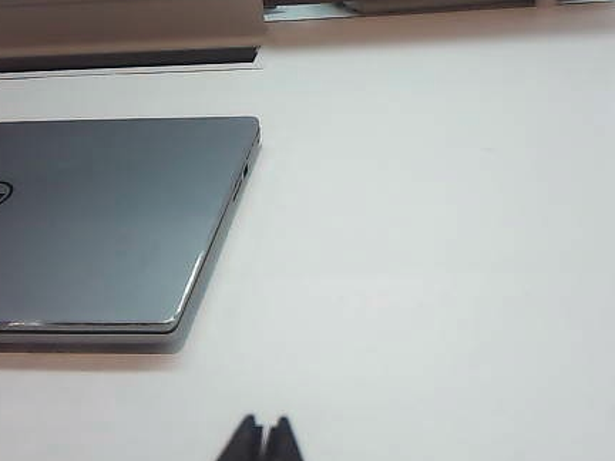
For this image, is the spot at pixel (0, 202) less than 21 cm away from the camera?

No

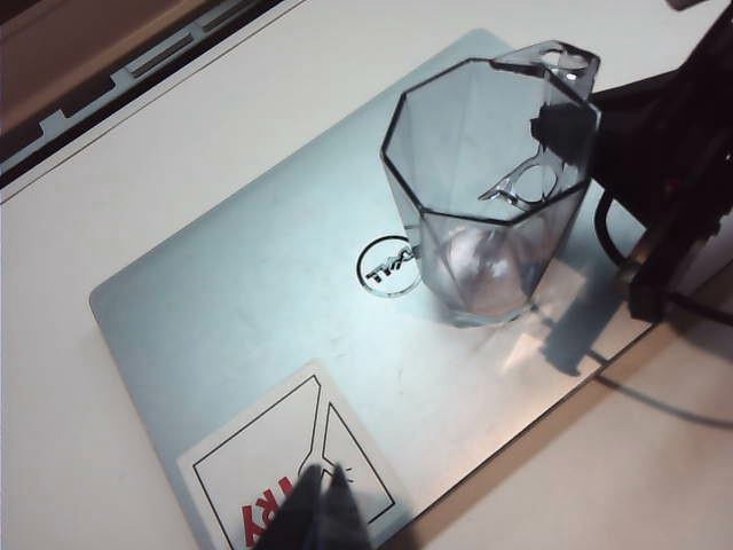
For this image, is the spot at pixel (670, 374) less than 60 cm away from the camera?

Yes

